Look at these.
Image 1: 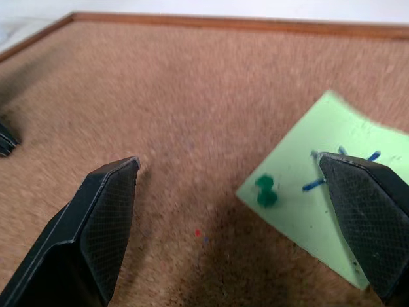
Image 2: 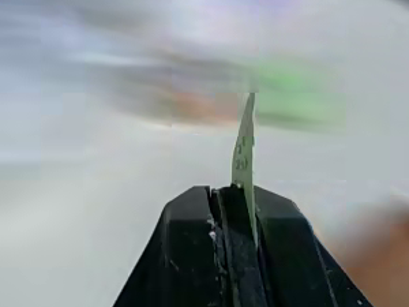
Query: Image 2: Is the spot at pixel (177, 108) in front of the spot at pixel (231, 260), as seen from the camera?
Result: No.
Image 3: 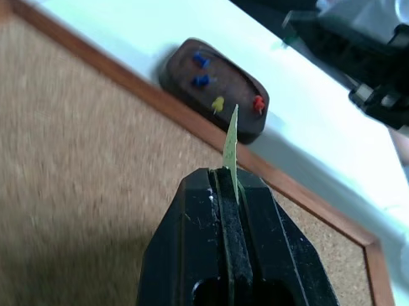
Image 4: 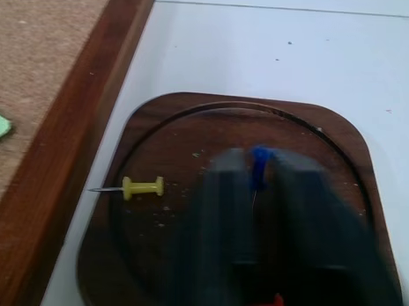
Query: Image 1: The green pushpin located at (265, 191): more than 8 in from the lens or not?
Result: No.
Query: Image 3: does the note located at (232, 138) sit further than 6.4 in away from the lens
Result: No.
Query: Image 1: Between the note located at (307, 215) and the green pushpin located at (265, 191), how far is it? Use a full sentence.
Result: distance from the green pushpin located at (265, 191) to the note located at (307, 215) is roughly 0.7 in
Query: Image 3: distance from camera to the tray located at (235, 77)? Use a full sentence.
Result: The range from the camera to the tray located at (235, 77) is 11.7 in.
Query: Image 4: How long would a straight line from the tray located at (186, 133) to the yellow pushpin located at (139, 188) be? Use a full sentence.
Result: The vector from the tray located at (186, 133) to the yellow pushpin located at (139, 188) has a length of 1.2 in.
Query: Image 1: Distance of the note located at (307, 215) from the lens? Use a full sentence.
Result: Looking through the camera, the note located at (307, 215) is about 3.9 in away.
